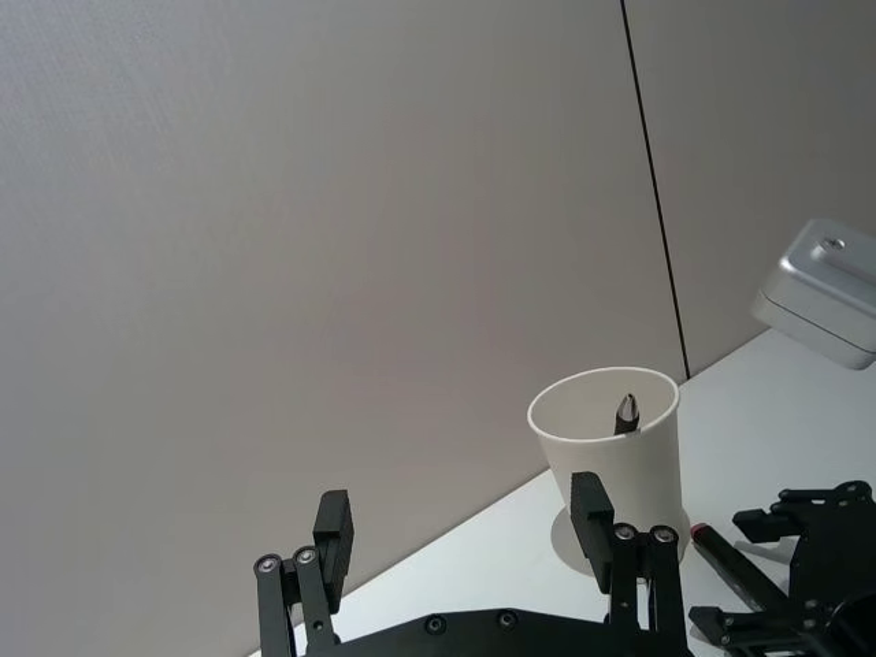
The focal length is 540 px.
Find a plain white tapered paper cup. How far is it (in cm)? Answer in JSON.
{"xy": [570, 416], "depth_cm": 36.3}
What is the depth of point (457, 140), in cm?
39.7
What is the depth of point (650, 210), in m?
0.49
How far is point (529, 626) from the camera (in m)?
0.12
